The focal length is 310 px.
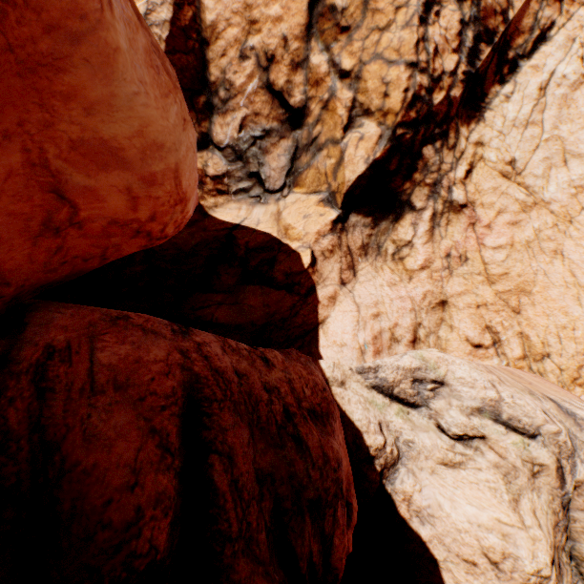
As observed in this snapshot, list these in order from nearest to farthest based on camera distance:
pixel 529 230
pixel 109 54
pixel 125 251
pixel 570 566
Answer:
pixel 109 54
pixel 125 251
pixel 570 566
pixel 529 230

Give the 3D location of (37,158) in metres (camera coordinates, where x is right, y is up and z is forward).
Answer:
(-2.84, 1.49, 3.46)

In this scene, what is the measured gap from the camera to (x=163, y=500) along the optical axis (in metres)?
3.39

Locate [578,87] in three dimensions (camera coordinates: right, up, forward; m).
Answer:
(12.80, 9.12, 13.68)

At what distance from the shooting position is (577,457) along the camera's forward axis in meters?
7.69

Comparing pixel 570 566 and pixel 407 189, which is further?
pixel 407 189

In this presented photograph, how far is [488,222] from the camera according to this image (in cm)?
1312

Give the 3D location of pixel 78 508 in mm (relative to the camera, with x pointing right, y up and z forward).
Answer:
(-2116, -2149, 3014)

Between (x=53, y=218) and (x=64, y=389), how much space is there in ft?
7.41

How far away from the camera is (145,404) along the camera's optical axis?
4037 mm

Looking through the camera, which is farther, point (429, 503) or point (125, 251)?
point (429, 503)

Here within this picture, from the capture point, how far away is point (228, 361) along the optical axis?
577 cm

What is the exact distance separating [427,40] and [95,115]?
13.0 metres

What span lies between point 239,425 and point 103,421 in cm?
194

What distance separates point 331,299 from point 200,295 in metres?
4.71

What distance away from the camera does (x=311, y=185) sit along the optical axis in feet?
46.1

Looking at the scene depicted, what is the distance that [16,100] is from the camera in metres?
2.87

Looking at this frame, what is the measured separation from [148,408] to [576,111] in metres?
20.1

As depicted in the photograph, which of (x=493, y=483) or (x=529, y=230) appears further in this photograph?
(x=529, y=230)

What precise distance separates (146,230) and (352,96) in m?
10.7

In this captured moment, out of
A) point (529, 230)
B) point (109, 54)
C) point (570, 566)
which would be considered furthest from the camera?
point (529, 230)

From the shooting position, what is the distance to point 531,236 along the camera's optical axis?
13311 millimetres

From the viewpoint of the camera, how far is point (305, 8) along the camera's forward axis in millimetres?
12560
